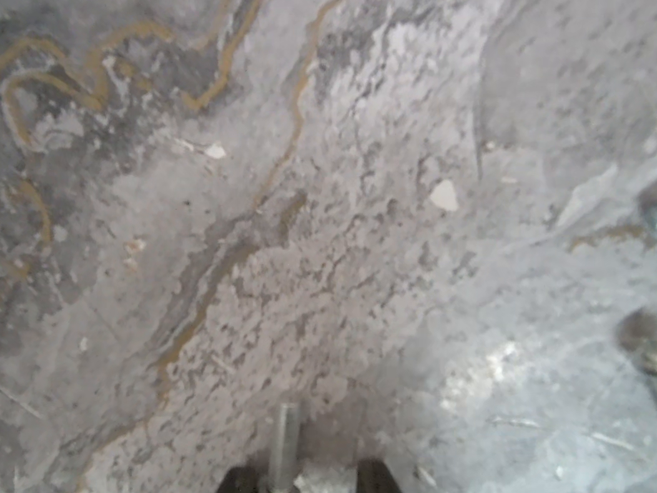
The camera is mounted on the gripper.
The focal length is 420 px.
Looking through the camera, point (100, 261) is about 80 mm away.
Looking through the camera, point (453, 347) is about 84 mm away.
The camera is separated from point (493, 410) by 87 mm.
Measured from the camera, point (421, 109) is 75 mm away.
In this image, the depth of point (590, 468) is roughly 90 mm.
